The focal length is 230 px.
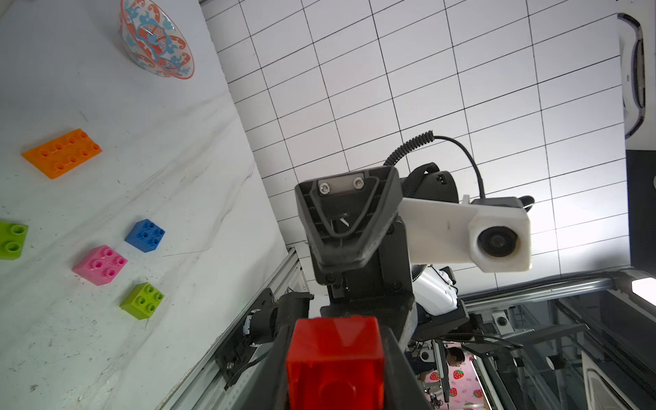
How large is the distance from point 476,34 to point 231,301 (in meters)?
0.819

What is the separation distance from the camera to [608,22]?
505mm

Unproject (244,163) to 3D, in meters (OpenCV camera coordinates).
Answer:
(-0.228, -0.105, 0.654)

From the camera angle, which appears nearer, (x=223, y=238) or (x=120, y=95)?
(x=120, y=95)

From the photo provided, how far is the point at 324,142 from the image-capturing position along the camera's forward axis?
694mm

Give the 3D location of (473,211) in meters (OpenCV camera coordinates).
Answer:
(0.095, 0.004, 0.146)

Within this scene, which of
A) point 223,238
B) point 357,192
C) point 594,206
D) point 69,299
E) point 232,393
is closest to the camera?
point 232,393

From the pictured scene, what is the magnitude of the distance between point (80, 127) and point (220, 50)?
1.634ft

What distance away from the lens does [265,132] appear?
0.723 meters

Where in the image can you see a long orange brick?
(62,152)

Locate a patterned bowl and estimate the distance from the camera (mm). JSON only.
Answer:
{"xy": [157, 41], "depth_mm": 416}

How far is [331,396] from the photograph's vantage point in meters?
0.070

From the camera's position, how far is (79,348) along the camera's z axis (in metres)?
0.268

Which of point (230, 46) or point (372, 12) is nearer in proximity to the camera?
point (372, 12)

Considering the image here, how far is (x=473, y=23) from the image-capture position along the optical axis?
560 mm

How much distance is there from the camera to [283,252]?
73.8 cm

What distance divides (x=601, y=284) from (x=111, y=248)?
1.102 meters

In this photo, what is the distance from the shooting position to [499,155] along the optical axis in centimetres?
61.0

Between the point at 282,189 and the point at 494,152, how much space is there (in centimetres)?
62.1
